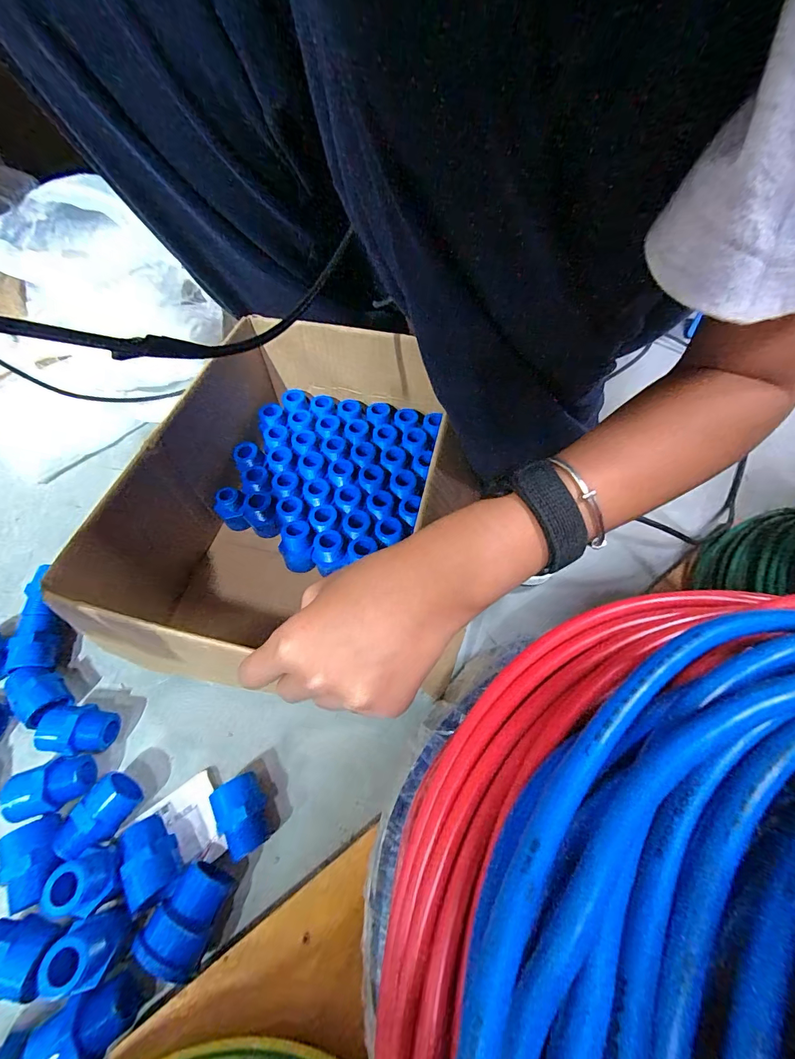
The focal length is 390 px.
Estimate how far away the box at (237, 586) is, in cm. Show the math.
Edges: (61, 616), (415, 342)
Actual span: about 40.9 cm
Span in pixels = sqrt((415 - 61)^2 + (616 - 342)^2) = 448 px
Distance = focal length * actual span / span in pixels = 390 * 40.9 / 448 = 35.6 cm
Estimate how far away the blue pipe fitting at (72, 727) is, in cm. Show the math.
Edges: (33, 732), (120, 728)
Actual span: about 6.6 cm
Span in pixels = sqrt((120 - 33)^2 + (732 - 728)^2) = 87 px
Distance = focal length * actual span / span in pixels = 390 * 6.6 / 87 = 29.6 cm
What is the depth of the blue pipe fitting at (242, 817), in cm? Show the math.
Edges: (223, 783), (256, 850)
Actual span: about 5.1 cm
Span in pixels = sqrt((256 - 223)^2 + (850 - 783)^2) = 75 px
Distance = focal length * actual span / span in pixels = 390 * 5.1 / 75 = 26.5 cm
